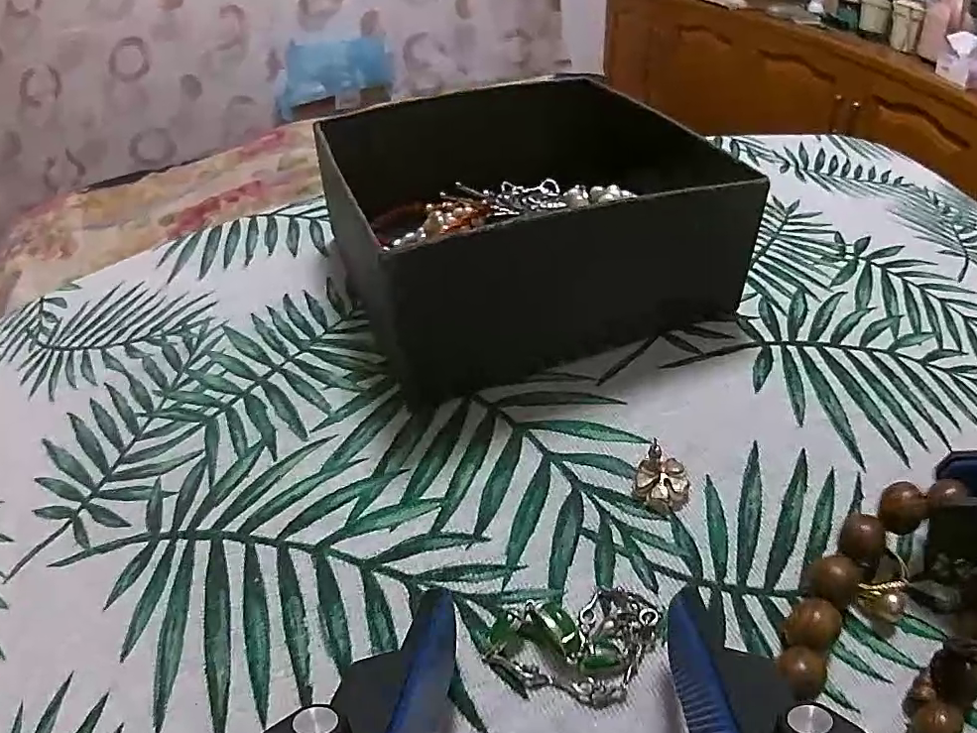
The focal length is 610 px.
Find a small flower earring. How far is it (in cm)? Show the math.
Position in the image: (662, 478)
Opposite edges: (638, 463), (685, 504)
Size in the image = √((685 − 638)² + (504 − 463)²) = 62 px
Real size ≈ 1.7 cm
Distance from the camera = focal length × real size ÷ size in the image = 610 × 1.7 ÷ 62 = 16.7 cm
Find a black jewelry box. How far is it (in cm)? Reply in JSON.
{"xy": [546, 245], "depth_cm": 15.7}
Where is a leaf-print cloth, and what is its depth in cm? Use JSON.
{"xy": [169, 493], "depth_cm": 15.8}
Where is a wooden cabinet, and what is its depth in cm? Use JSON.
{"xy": [913, 86], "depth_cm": 98.3}
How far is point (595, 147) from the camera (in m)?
0.26
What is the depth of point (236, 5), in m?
1.27
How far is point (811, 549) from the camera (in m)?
0.15
